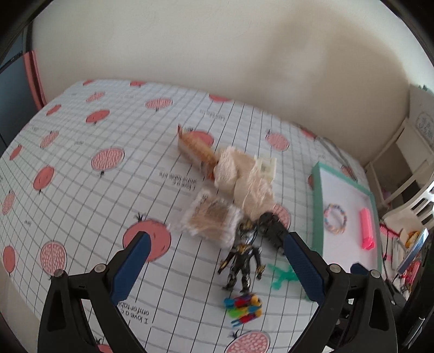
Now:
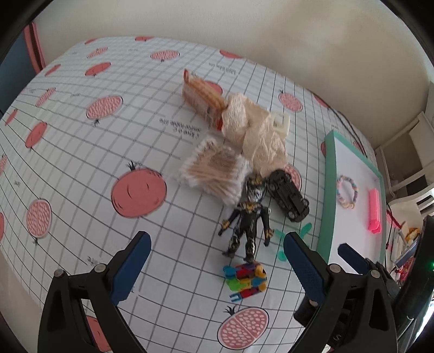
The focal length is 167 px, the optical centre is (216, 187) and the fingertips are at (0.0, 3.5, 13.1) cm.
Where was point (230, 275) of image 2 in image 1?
[229, 305]
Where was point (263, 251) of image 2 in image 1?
[258, 284]
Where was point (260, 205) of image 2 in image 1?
[251, 246]
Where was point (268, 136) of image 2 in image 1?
[255, 185]
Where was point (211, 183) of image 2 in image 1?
[209, 231]
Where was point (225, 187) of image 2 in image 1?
[221, 234]
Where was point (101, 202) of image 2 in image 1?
[113, 248]
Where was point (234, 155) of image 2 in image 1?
[227, 205]
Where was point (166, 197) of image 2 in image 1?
[171, 244]
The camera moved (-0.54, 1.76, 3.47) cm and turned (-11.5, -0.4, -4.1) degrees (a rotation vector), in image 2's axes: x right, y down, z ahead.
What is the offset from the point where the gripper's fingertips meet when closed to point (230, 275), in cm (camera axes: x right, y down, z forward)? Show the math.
In image 1: (229, 305)
Lens distortion: too large to triangulate
Depth ≈ 14.7 cm
Right of the camera ≈ 1.3 cm
Down from the camera ≈ 8.7 cm
Offset = (right, down, depth) - fingertips = (1.3, 8.7, 14.7) - (0.0, 3.5, 13.1) = (1.3, 5.2, 1.6) cm
Would closing now pinch that exact spot? no
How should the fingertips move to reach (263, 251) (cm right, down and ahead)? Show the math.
In image 1: (258, 284)
Lens distortion: too large to triangulate
Depth ≈ 19.0 cm
Right of the camera ≈ 5.8 cm
Down from the camera ≈ 8.0 cm
Offset = (right, down, depth) - fingertips = (5.8, 8.0, 19.0) - (0.0, 3.5, 13.1) = (5.8, 4.5, 5.9) cm
Would closing now pinch that exact spot? no
